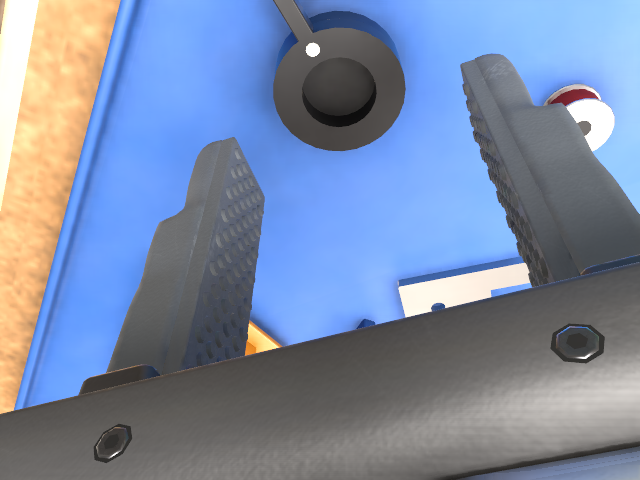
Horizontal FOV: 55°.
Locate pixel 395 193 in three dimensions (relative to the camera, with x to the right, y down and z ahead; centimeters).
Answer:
(2.8, -1.7, 22.2)

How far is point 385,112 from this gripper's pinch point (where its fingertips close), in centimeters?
3.9

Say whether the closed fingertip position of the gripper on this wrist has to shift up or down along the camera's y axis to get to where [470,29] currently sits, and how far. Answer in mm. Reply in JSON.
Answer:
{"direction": "up", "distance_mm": 38}

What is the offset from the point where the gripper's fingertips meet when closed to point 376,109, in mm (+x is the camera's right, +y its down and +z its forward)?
(9, -14, 34)

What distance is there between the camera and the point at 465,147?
21.1 cm

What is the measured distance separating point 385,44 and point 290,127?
0.038m

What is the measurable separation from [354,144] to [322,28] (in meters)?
0.038

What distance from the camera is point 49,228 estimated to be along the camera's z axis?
9.32 inches

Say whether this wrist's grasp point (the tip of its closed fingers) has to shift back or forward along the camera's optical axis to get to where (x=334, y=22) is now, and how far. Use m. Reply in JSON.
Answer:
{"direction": "forward", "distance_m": 0.022}

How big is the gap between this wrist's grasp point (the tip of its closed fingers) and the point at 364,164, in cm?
6.5

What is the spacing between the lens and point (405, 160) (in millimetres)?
214

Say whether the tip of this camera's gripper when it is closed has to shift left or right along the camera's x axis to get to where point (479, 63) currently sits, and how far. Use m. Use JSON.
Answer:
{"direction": "right", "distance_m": 0.026}

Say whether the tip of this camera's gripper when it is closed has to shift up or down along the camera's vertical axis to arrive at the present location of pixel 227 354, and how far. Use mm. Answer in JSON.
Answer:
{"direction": "down", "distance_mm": 47}

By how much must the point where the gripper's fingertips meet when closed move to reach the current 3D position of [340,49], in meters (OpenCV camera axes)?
(-0.003, -0.028, 0.023)

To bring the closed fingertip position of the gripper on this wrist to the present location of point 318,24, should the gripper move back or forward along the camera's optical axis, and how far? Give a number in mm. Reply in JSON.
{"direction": "forward", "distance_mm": 23}

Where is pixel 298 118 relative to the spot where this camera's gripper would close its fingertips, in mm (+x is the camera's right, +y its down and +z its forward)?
(-15, -11, 36)

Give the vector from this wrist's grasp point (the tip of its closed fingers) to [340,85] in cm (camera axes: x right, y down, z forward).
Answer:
(-0.2, -2.2, 3.7)

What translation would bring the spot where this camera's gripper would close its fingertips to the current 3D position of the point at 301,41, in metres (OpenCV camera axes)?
(-0.014, -0.030, 0.021)

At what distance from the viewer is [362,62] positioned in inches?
6.90

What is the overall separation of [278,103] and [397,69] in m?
0.037
